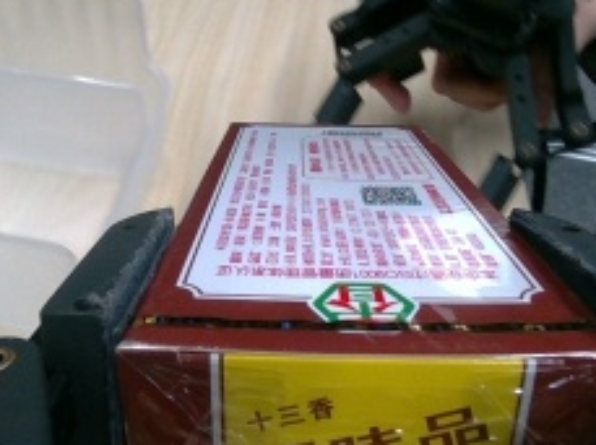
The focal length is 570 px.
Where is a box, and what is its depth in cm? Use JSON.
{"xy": [363, 225], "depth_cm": 10.8}
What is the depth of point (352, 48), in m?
0.294
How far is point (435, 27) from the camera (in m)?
0.272
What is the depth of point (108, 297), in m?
0.072
